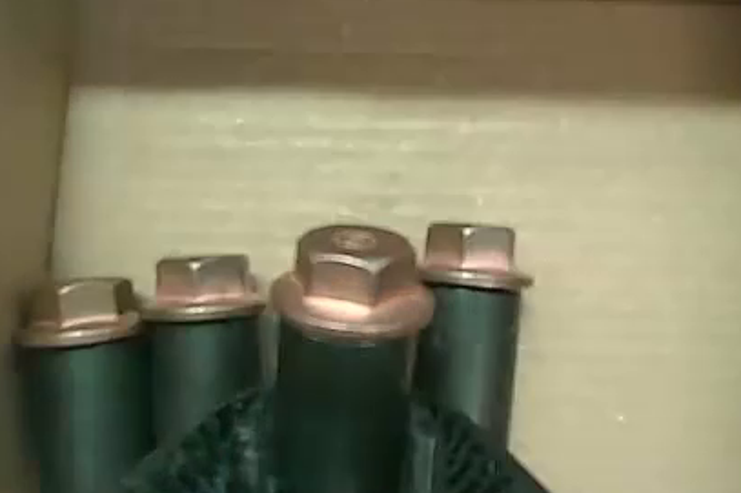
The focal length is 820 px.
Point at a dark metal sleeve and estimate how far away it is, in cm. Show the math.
Location: (343, 392)
Edge pixels: (274, 443), (401, 453)
Size in the image = √((401 - 274)² + (453 - 443)²) = 127 px
True size ≈ 1.7 cm
Distance = focal length × true size / size in the image = 820 × 1.7 / 127 = 11.0 cm
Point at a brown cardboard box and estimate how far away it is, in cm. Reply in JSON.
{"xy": [128, 51], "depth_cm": 14.8}
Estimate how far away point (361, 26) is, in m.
0.148
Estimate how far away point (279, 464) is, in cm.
11.2
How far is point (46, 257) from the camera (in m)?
0.138
